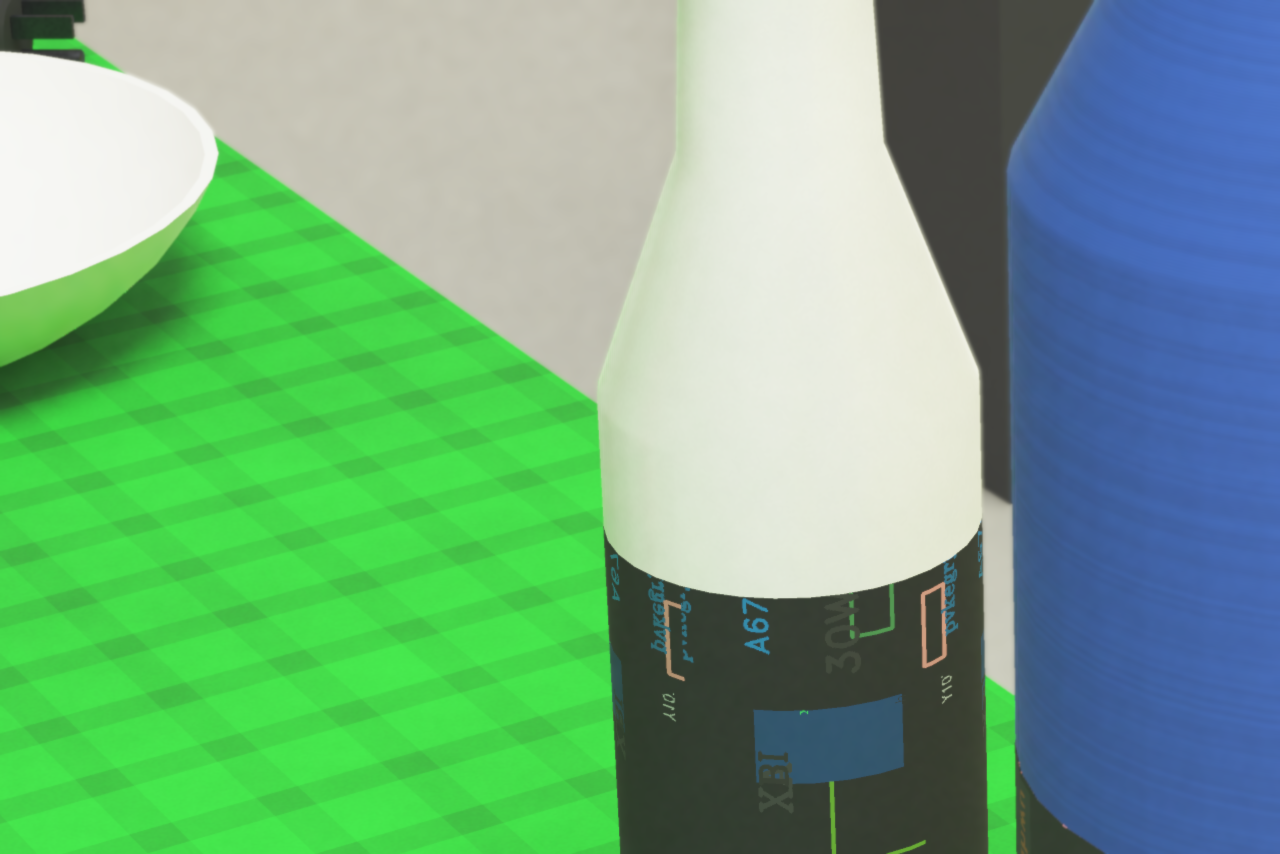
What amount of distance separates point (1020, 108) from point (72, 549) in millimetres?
2038

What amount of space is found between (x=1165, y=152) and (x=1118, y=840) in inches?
3.44

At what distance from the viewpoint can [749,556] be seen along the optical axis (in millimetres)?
759

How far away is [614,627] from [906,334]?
0.232 ft

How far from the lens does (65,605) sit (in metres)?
1.03

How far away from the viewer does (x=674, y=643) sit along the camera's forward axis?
0.77 m

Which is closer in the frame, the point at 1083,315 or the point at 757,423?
the point at 1083,315

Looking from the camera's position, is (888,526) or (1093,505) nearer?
(1093,505)

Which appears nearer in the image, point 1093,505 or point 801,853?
point 1093,505

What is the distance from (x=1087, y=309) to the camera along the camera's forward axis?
1.886 ft

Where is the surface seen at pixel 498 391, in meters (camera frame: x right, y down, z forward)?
(-0.032, -0.008, 1.128)

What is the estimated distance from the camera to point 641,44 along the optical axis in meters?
3.99

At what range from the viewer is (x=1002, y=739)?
3.157ft

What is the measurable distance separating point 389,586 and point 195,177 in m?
0.16

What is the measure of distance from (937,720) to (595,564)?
27.0 cm

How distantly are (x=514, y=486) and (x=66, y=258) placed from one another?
6.58 inches

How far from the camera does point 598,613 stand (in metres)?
1.02

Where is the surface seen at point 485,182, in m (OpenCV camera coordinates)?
(-0.116, -0.183, 3.726)

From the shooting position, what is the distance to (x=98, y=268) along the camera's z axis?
110.7cm

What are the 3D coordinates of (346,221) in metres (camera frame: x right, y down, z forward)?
(-0.216, -0.152, 3.665)

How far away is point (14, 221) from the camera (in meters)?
1.21
